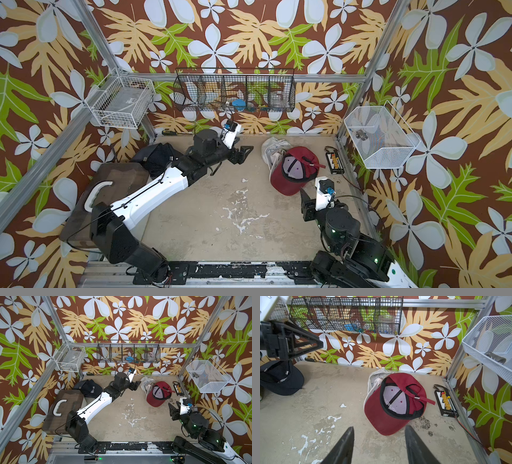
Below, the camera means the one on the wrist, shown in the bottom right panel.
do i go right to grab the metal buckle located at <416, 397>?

Yes.

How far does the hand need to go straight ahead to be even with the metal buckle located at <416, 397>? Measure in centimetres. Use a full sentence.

Measured along the approach axis, the fingertips are short of the metal buckle located at <416, 397> by 26.5 centimetres.

